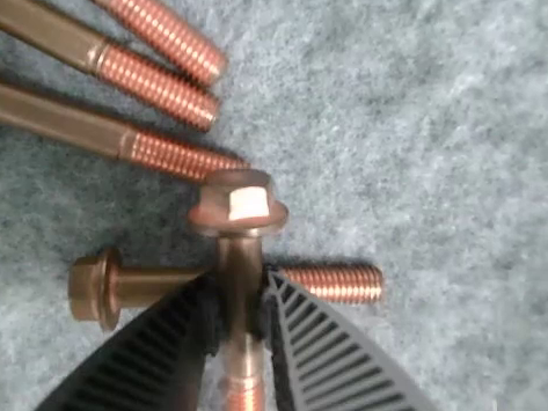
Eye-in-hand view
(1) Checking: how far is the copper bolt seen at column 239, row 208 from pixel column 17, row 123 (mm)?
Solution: Around 53mm.
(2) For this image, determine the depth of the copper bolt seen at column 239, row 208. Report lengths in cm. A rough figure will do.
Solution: Around 11cm.
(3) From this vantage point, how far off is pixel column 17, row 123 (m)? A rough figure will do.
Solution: Around 0.11m.
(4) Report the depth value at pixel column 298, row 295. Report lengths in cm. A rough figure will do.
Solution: Around 11cm.
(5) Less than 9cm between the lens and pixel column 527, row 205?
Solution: No.
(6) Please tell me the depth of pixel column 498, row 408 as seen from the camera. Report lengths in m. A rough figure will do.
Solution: Around 0.14m.
